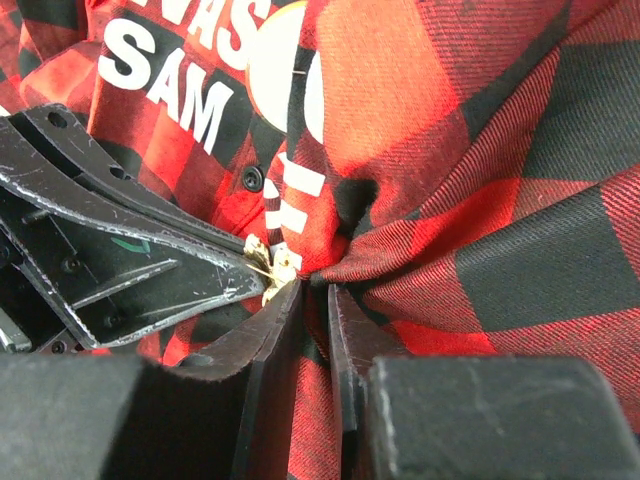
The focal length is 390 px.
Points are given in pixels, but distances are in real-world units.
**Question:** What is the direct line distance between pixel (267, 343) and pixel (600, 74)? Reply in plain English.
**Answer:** Measured point to point, pixel (267, 343) and pixel (600, 74) are 99 mm apart.

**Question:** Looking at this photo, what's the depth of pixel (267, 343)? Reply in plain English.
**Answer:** In this image, the depth of pixel (267, 343) is roughly 85 mm.

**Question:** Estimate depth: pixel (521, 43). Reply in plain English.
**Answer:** The range from the camera to pixel (521, 43) is 85 mm.

